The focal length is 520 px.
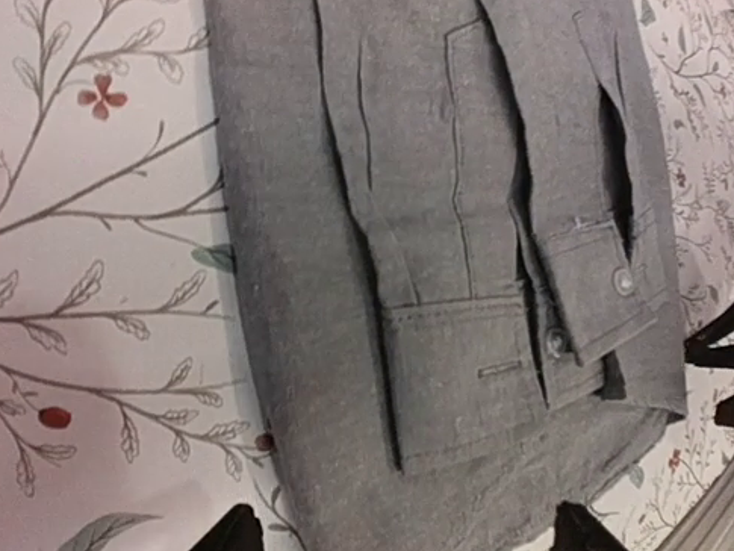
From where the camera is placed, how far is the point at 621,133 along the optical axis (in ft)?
0.707

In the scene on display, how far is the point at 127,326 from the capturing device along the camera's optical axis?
11.9 centimetres

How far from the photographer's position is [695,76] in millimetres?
317

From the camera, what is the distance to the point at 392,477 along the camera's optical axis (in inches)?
6.14

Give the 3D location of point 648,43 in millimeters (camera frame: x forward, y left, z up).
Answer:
(274, -179, 150)

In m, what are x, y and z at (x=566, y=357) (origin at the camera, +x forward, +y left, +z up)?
(0.190, -0.078, -0.033)

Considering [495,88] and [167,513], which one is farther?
[495,88]

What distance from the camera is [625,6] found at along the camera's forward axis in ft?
0.811

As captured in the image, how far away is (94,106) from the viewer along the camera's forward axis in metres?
0.113

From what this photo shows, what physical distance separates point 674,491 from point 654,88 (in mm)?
263

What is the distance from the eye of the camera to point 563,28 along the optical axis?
0.669 ft

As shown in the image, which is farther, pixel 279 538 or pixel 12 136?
pixel 279 538

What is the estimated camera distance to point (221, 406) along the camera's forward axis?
131mm

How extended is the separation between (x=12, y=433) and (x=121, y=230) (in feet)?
0.188

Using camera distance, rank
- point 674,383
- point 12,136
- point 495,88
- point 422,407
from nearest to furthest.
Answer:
point 12,136, point 422,407, point 495,88, point 674,383

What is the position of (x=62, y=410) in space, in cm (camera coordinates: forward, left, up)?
(10.8, 7.5, -3.3)

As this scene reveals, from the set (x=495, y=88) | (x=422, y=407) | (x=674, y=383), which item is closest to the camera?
(x=422, y=407)

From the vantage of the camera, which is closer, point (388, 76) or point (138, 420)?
point (138, 420)

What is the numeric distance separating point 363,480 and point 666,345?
0.590 ft

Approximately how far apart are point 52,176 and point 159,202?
29 millimetres

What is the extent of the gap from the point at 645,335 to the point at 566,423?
58 millimetres

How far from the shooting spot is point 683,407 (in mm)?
250

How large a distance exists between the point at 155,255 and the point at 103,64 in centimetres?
5.2
